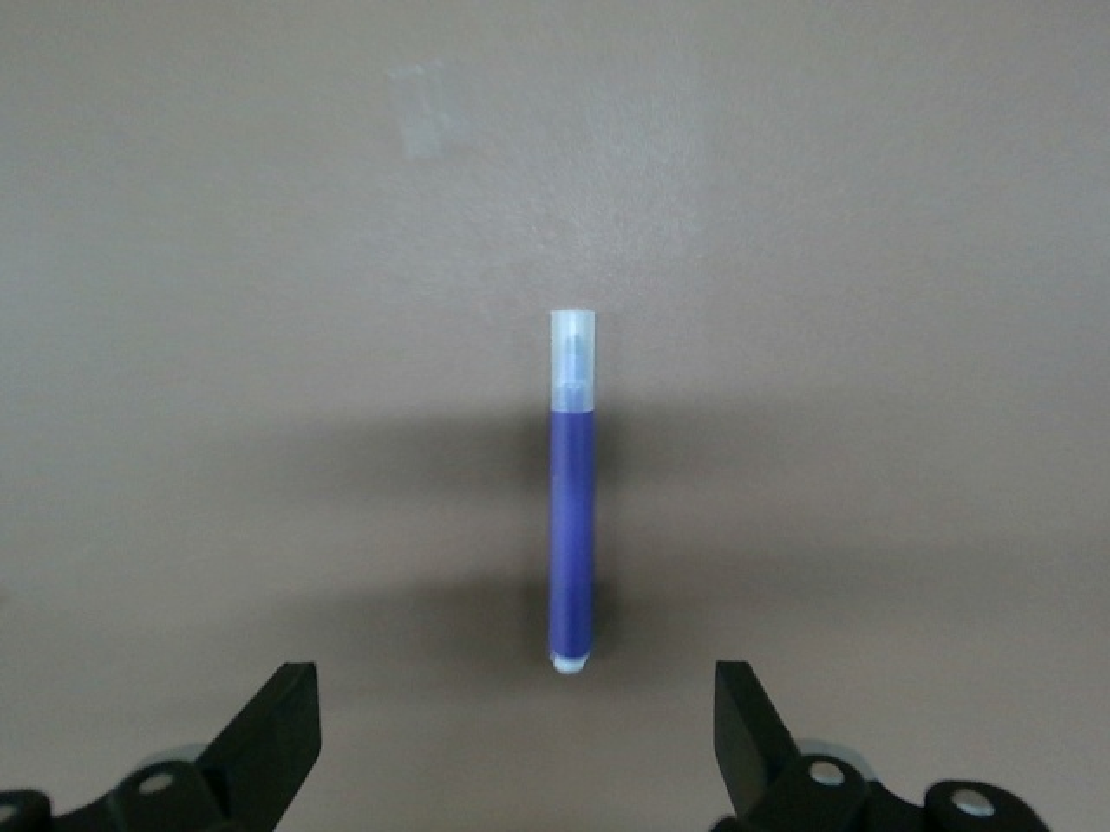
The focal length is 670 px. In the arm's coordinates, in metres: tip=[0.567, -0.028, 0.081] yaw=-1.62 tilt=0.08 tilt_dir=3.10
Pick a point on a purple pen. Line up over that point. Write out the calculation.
Purple pen: at (573, 515)
Going straight down, the gripper lands at: (532, 552)
Gap right in the image ≈ 0.015 m
Gap up in the image ≈ 0.015 m
Image right, in the arm's axes = (cos(yaw), sin(yaw)) = (cos(-1.62), sin(-1.62)) = (-0.049, -0.999)
Image up, in the arm's axes = (-sin(yaw), cos(yaw)) = (0.999, -0.049)
Move = gap right × image right + gap up × image up = 0.015 × (-0.049, -0.999) + 0.015 × (0.999, -0.049) = (0.014, -0.016) m
Target = tip + move = (0.567, -0.028) + (0.014, -0.016) = (0.581, -0.044) m
Distance to move = √(0.014² + (-0.016)²) = 0.021 m
Already lined up (within 0.02 m)? 0.021 ≥ 0.02, so no
